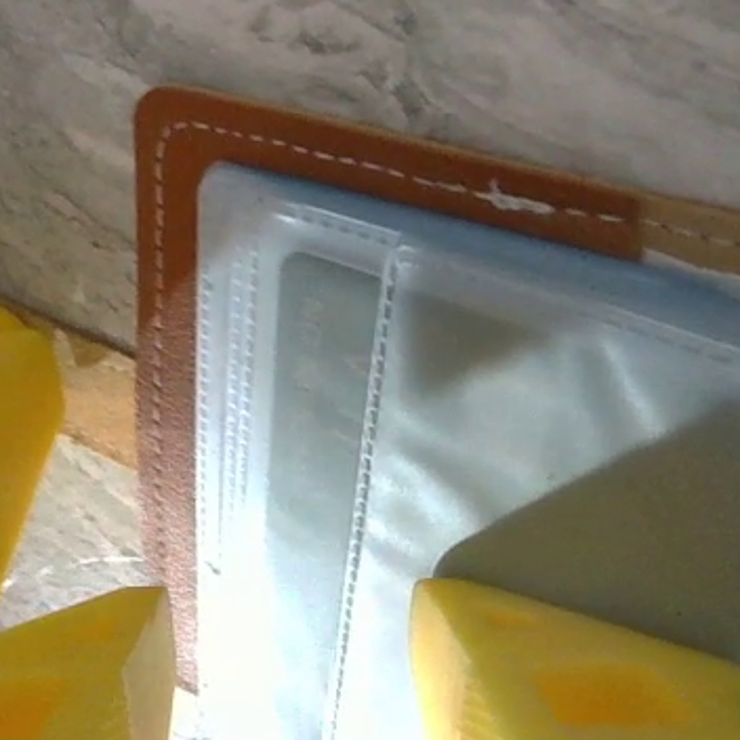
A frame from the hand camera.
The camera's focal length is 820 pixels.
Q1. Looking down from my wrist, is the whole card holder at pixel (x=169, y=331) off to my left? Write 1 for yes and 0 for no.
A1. 1

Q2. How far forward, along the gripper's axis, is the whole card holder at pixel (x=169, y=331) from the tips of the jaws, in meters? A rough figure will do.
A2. Something like 0.03 m.

